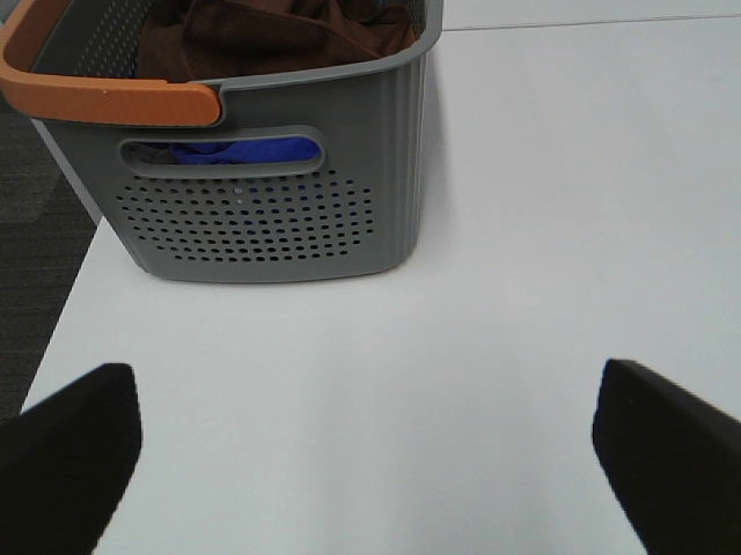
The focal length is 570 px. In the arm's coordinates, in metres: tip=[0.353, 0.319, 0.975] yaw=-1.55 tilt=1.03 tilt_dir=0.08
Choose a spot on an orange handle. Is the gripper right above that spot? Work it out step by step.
Orange handle: at (50, 97)
Where the gripper would land: below the picture
Offset right in the picture ≈ -0.174 m
Offset up in the picture ≈ 0.207 m
Picture right, in the arm's axes = (cos(yaw), sin(yaw)) = (cos(-1.55), sin(-1.55)) = (0.021, -1.000)
Picture up, in the arm's axes = (-sin(yaw), cos(yaw)) = (1.000, 0.021)
Move = offset right * picture right + offset up * picture up = -0.174 * (0.021, -1.000) + 0.207 * (1.000, 0.021) = (0.203, 0.178) m
Target = tip + move = (0.353, 0.319) + (0.203, 0.178) = (0.556, 0.497) m
Length of the move = sqrt(0.203^2 + 0.178^2) = 0.270 m
Lined up (within 0.02 m)? 0.270 >= 0.02, so no
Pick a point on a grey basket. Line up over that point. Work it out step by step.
Grey basket: at (338, 214)
Where the gripper would land: below the picture
Offset right in the picture ≈ -0.031 m
Offset up in the picture ≈ 0.210 m
Picture right, in the arm's axes = (cos(yaw), sin(yaw)) = (cos(-1.55), sin(-1.55)) = (0.021, -1.000)
Picture up, in the arm's axes = (-sin(yaw), cos(yaw)) = (1.000, 0.021)
Move = offset right * picture right + offset up * picture up = -0.031 * (0.021, -1.000) + 0.210 * (1.000, 0.021) = (0.209, 0.035) m
Target = tip + move = (0.353, 0.319) + (0.209, 0.035) = (0.562, 0.354) m
Length of the move = sqrt(0.209^2 + 0.035^2) = 0.212 m
Lined up to begin with (within 0.02 m)? 0.212 >= 0.02, so no
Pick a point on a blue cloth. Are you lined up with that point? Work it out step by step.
Blue cloth: at (294, 149)
Where the gripper would land: below the picture
Offset right in the picture ≈ -0.052 m
Offset up in the picture ≈ 0.213 m
Picture right, in the arm's axes = (cos(yaw), sin(yaw)) = (cos(-1.55), sin(-1.55)) = (0.021, -1.000)
Picture up, in the arm's axes = (-sin(yaw), cos(yaw)) = (1.000, 0.021)
Move = offset right * picture right + offset up * picture up = -0.052 * (0.021, -1.000) + 0.213 * (1.000, 0.021) = (0.212, 0.056) m
Target = tip + move = (0.353, 0.319) + (0.212, 0.056) = (0.565, 0.375) m
Length of the move = sqrt(0.212^2 + 0.056^2) = 0.219 m
Lined up (within 0.02 m)? 0.219 >= 0.02, so no
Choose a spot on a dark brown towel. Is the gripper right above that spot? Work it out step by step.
Dark brown towel: at (193, 39)
Where the gripper would land: below the picture
Offset right in the picture ≈ -0.155 m
Offset up in the picture ≈ 0.388 m
Picture right, in the arm's axes = (cos(yaw), sin(yaw)) = (cos(-1.55), sin(-1.55)) = (0.021, -1.000)
Picture up, in the arm's axes = (-sin(yaw), cos(yaw)) = (1.000, 0.021)
Move = offset right * picture right + offset up * picture up = -0.155 * (0.021, -1.000) + 0.388 * (1.000, 0.021) = (0.385, 0.163) m
Target = tip + move = (0.353, 0.319) + (0.385, 0.163) = (0.738, 0.482) m
Length of the move = sqrt(0.385^2 + 0.163^2) = 0.418 m
Lined up (within 0.02 m)? 0.418 >= 0.02, so no
